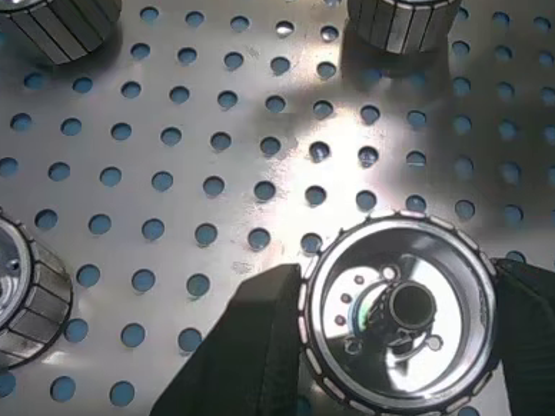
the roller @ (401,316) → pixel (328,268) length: 1.7 centimeters
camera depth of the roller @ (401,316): 9.4 centimeters
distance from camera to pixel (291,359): 9.7 centimeters
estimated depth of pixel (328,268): 10.3 centimeters
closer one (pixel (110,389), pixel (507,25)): pixel (110,389)
